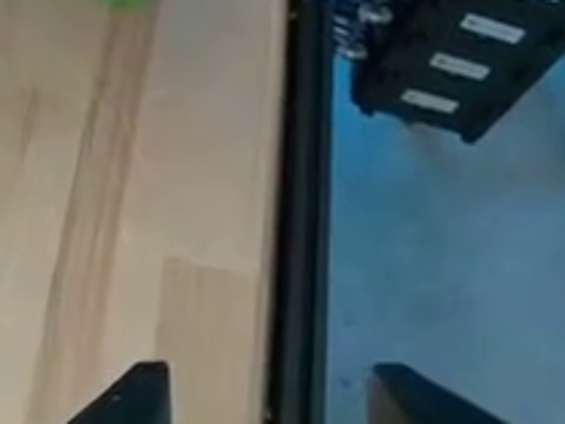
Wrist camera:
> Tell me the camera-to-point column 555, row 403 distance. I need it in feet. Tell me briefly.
It's about 4.6 ft away.
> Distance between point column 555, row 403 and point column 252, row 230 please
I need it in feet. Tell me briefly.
Around 3.7 ft, point to point.
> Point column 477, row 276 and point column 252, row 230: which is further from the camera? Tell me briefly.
The farther one is point column 477, row 276.
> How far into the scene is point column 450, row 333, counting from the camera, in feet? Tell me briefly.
About 4.6 ft.
